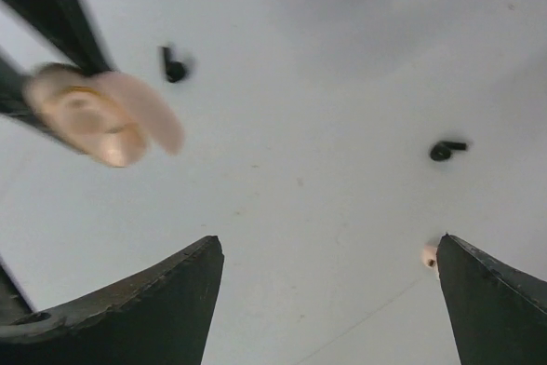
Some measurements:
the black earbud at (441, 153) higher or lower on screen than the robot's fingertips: higher
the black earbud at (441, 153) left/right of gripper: right
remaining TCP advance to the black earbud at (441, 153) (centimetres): 14
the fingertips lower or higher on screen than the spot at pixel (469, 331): higher
